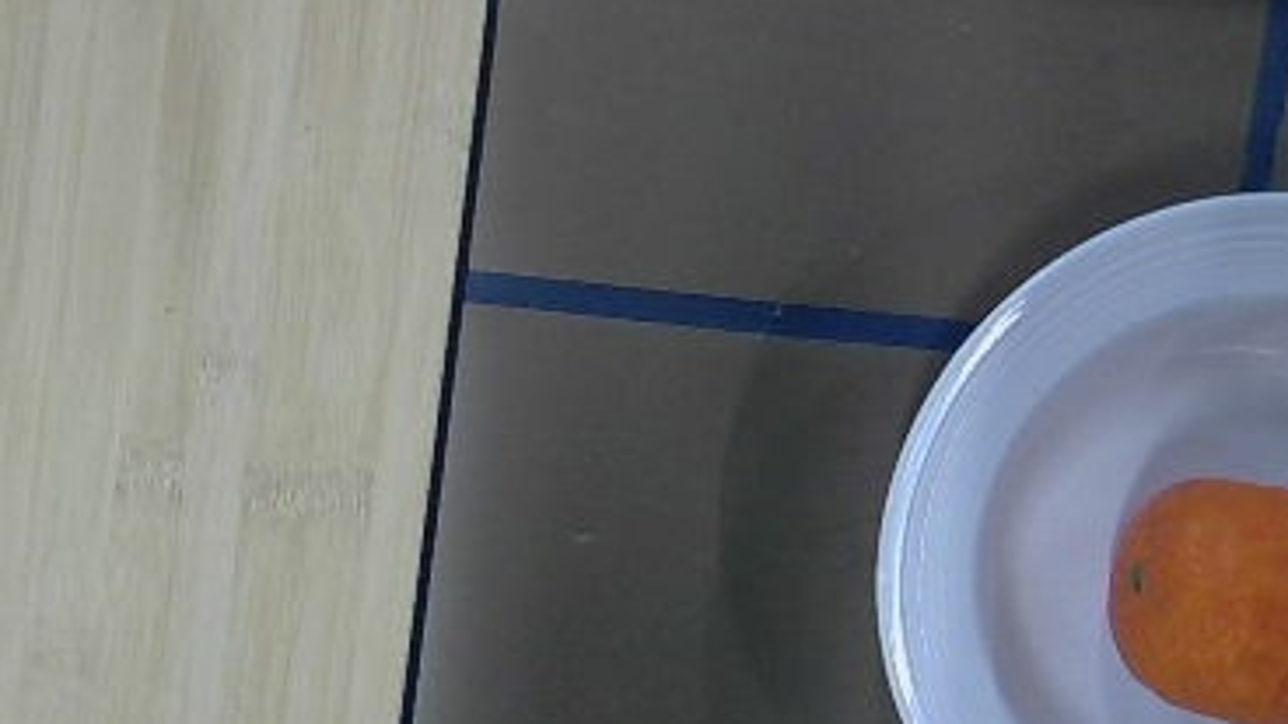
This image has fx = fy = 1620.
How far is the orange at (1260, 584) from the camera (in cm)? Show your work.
Actual size ~ 6.7 cm
Edge pixels: (1233, 722), (1280, 486)
Size in pixels = sqrt((1280 - 1233)**2 + (722 - 486)**2) = 241 px
Depth = focal length * actual size / size in pixels = 1620 * 6.7 / 241 = 45.0 cm
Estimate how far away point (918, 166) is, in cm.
49.3
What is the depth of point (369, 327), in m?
0.492
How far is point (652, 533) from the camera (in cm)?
50.4
